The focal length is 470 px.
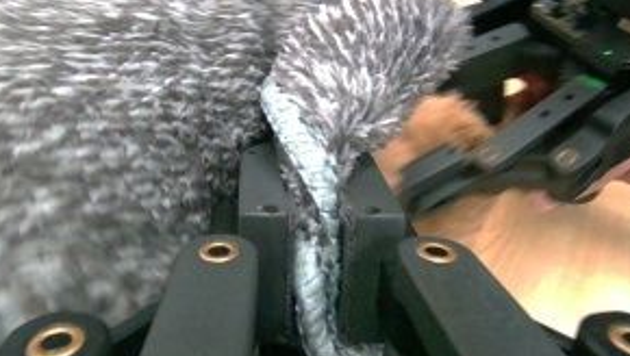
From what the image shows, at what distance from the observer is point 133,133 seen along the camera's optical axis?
0.314 feet

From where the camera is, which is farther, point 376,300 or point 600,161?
point 600,161

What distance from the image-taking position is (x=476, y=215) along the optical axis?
260 millimetres

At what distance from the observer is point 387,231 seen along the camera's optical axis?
3.34 inches

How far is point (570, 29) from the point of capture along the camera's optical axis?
7.44 inches

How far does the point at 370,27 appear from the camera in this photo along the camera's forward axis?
10.2cm

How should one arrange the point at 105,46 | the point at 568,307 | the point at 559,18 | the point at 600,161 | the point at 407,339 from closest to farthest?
1. the point at 407,339
2. the point at 105,46
3. the point at 600,161
4. the point at 559,18
5. the point at 568,307

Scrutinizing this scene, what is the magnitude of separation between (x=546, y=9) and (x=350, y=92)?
0.458 ft

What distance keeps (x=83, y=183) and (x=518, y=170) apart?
150 mm

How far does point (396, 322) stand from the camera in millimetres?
80

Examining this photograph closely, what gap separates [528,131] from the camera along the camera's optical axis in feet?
0.579

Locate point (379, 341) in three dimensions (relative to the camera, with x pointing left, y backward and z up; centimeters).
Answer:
(-1.2, -8.9, -3.1)

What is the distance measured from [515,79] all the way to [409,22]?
0.137 meters

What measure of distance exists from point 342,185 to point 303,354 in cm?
3.3

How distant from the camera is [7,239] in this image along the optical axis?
0.083 metres

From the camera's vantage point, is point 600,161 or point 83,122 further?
point 600,161

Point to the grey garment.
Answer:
(51, 113)

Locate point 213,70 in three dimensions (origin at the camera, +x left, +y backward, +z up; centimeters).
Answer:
(2.2, -10.2, 2.4)
